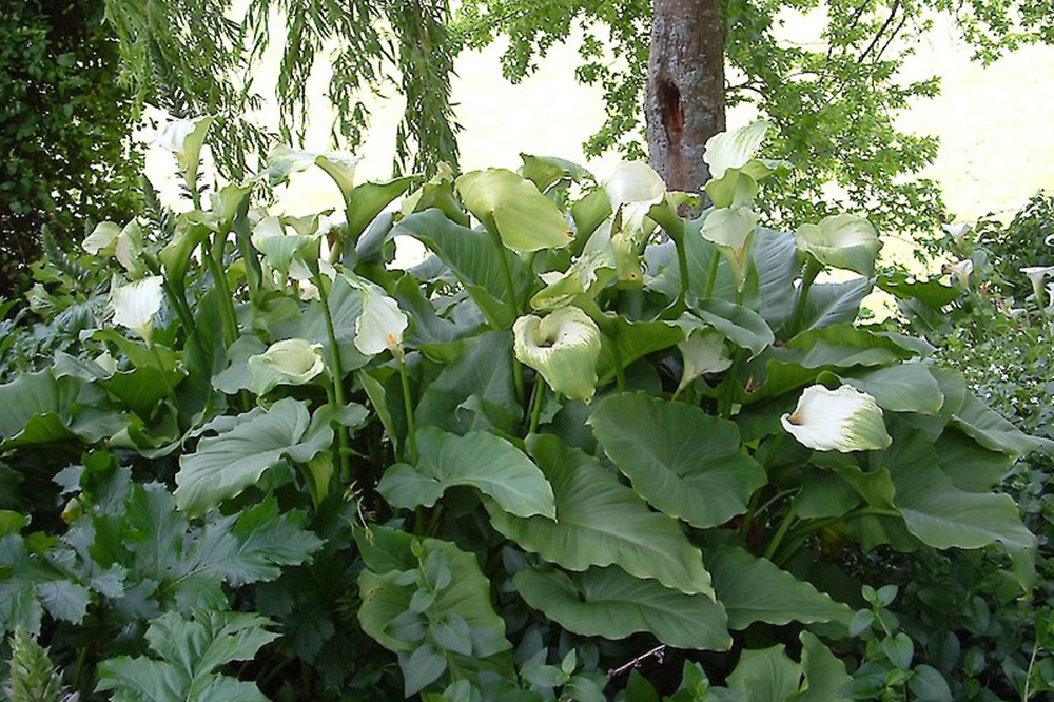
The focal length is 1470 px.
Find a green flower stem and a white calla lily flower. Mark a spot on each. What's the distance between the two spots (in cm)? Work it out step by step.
Green flower stem: pixel (336, 378), depth ≈ 245.9 cm
White calla lily flower: pixel (837, 421), depth ≈ 220.4 cm
Offset across the image ≈ 78.7 cm
Depth offset = 245.9 - 220.4 = 25.5 cm
Straight-line distance = √(offset across the image² + depth offset²) = √(78.7² + 25.5²) = 82.7 cm
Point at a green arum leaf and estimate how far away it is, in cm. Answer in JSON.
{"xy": [601, 523], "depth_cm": 231.1}
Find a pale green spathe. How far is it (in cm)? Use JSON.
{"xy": [513, 210], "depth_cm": 238.7}
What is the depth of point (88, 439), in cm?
258.2
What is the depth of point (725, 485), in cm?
235.0
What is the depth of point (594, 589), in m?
2.323
